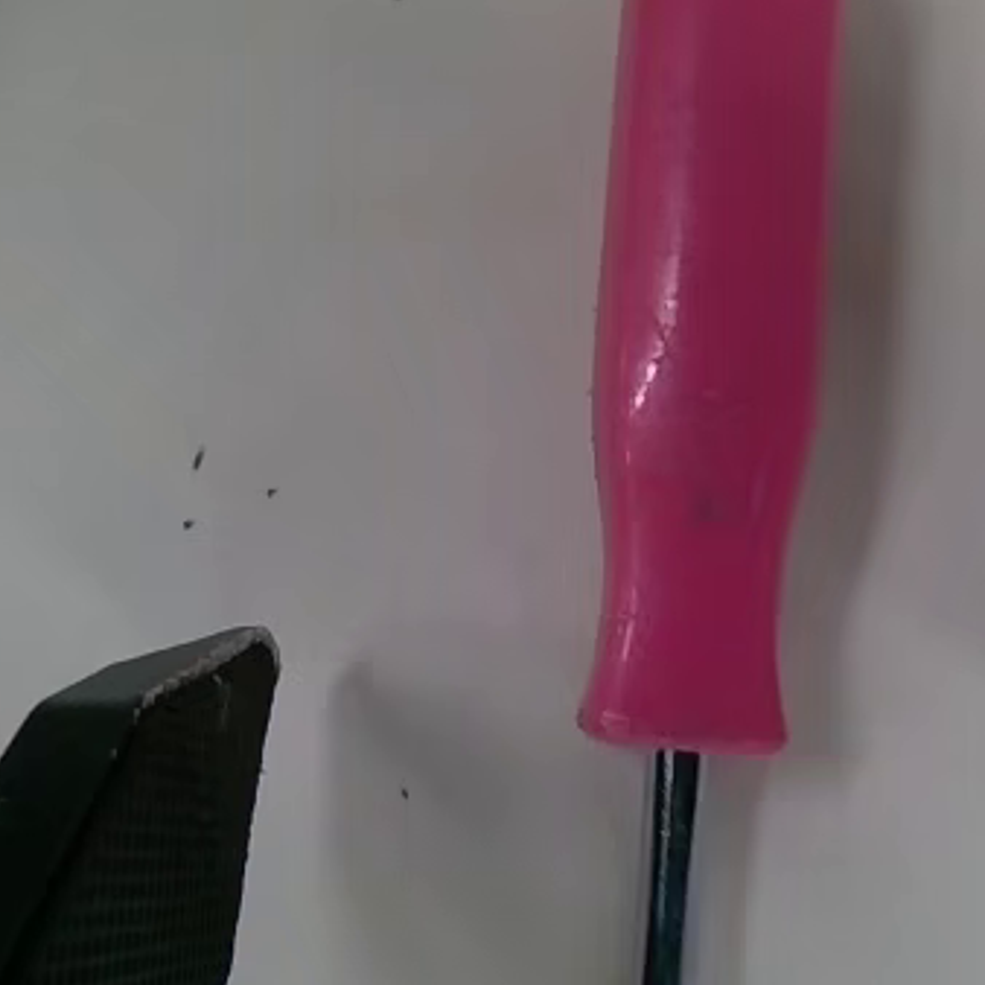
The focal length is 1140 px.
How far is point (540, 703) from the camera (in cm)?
11.2
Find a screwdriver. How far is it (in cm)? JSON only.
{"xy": [712, 269], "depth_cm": 9.7}
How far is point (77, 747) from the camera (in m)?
0.07
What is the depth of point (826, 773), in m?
0.11
